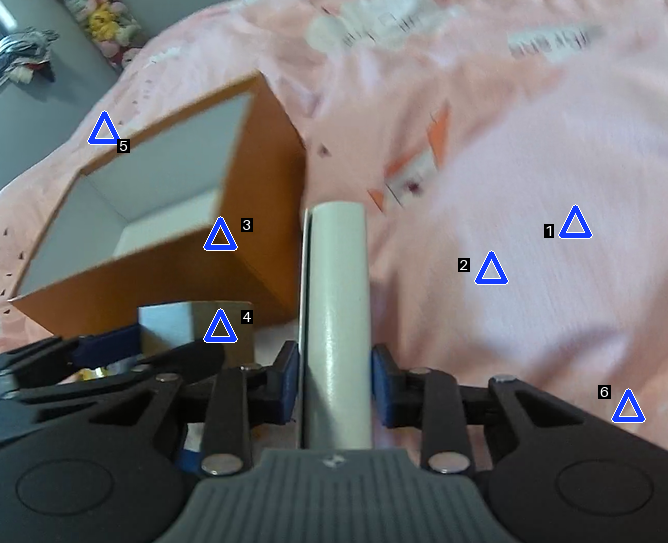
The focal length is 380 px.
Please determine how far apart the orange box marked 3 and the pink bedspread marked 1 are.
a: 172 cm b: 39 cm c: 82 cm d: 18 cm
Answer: d: 18 cm
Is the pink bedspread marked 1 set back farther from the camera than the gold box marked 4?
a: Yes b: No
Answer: b: No
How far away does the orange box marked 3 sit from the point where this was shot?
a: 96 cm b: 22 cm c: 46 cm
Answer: b: 22 cm
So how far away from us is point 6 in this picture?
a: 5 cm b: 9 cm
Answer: b: 9 cm
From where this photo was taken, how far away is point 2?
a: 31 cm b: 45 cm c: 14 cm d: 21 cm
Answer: c: 14 cm
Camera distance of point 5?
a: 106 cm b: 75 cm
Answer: b: 75 cm
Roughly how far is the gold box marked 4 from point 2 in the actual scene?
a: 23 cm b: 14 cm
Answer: b: 14 cm
